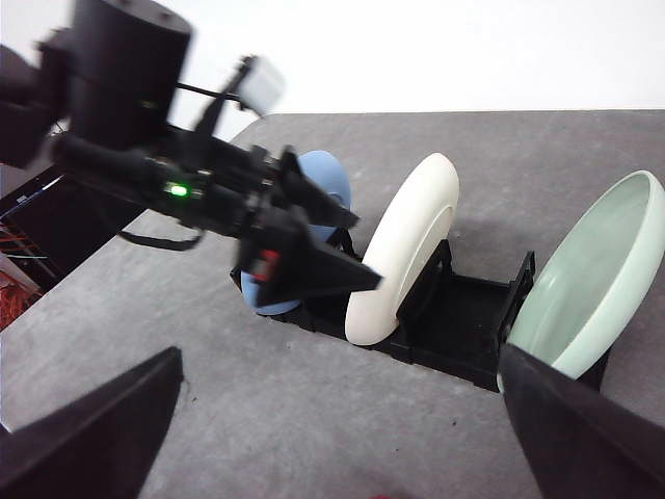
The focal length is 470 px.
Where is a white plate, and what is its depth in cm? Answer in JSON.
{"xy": [410, 244], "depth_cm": 37.0}
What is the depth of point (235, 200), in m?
0.303
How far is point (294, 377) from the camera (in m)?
0.516
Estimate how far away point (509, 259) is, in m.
0.537
